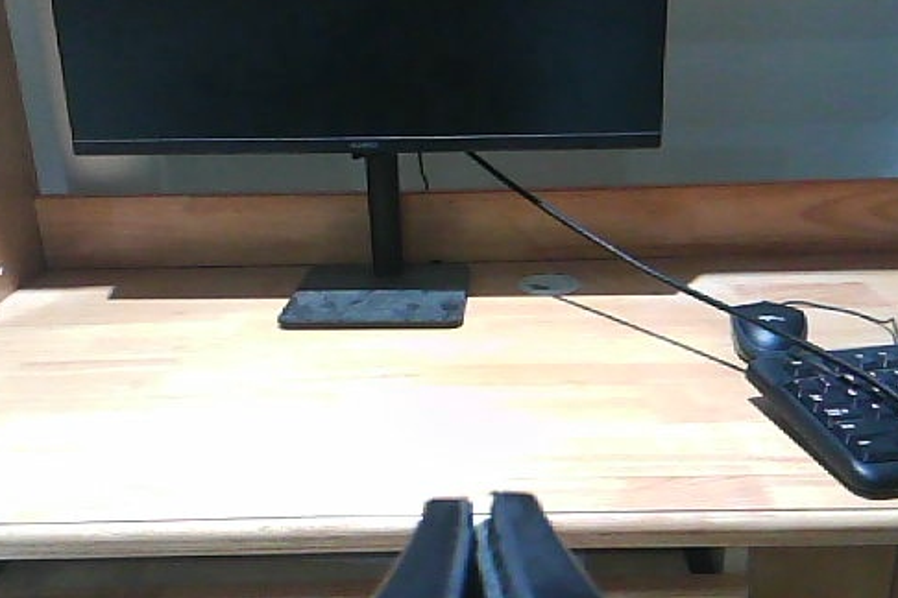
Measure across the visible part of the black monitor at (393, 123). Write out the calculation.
Actual span: about 53.1 cm
Edges: (71, 123), (660, 123)
Span in the image = 660 - 71 = 589 px
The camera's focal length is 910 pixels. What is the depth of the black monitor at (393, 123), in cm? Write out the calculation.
Distance = focal length * actual span / span in the image = 910 * 53.1 / 589 = 82.0 cm
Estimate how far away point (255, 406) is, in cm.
69.6
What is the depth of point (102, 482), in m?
0.59
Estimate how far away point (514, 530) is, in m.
0.10
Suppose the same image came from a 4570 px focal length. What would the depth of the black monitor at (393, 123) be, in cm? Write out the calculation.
Distance = focal length * actual span / span in the image = 4570 * 53.1 / 589 = 412.0 cm
